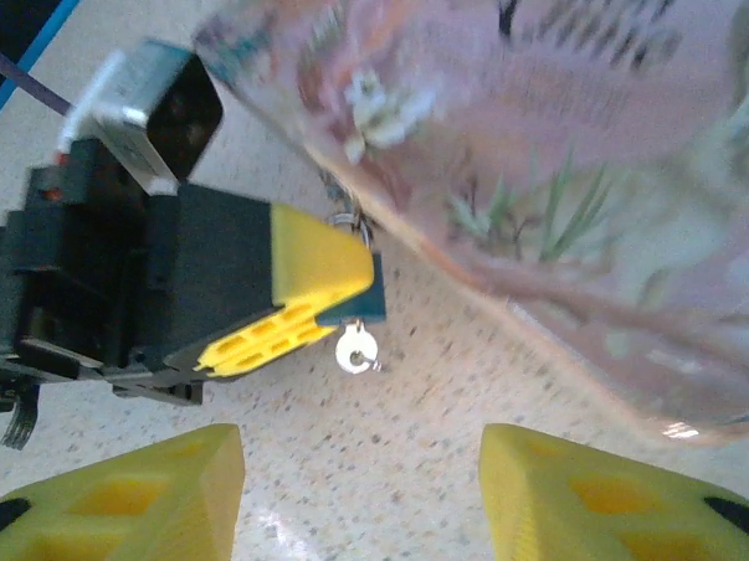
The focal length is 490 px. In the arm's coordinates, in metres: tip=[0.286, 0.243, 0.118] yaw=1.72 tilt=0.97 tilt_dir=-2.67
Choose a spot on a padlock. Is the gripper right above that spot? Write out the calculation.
Padlock: at (372, 296)
Where the gripper would land: (407, 456)
Gap right in the picture ≈ -0.019 m
Gap up in the picture ≈ 0.053 m
Picture right, in the arm's axes = (cos(yaw), sin(yaw)) = (cos(1.72), sin(1.72)) = (-0.149, 0.989)
Picture up, in the arm's axes = (-sin(yaw), cos(yaw)) = (-0.989, -0.149)
Move = gap right × picture right + gap up × picture up = -0.019 × (-0.149, 0.989) + 0.053 × (-0.989, -0.149) = (-0.050, -0.027) m
New position = tip + move = (0.286, 0.243) + (-0.050, -0.027) = (0.236, 0.216) m
Distance to move = √((-0.050)² + (-0.027)²) = 0.057 m
Lined up (within 0.02 m)? 0.057 ≥ 0.02, so no
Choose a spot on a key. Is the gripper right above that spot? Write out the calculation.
Key: at (355, 349)
Where the gripper would land: (407, 456)
Gap right in the picture ≈ -0.029 m
Gap up in the picture ≈ 0.038 m
Picture right, in the arm's axes = (cos(yaw), sin(yaw)) = (cos(1.72), sin(1.72)) = (-0.149, 0.989)
Picture up, in the arm's axes = (-sin(yaw), cos(yaw)) = (-0.989, -0.149)
Move = gap right × picture right + gap up × picture up = -0.029 × (-0.149, 0.989) + 0.038 × (-0.989, -0.149) = (-0.033, -0.034) m
New position = tip + move = (0.286, 0.243) + (-0.033, -0.034) = (0.253, 0.209) m
Distance to move = √((-0.033)² + (-0.034)²) = 0.047 m
Lined up (within 0.02 m)? 0.047 ≥ 0.02, so no
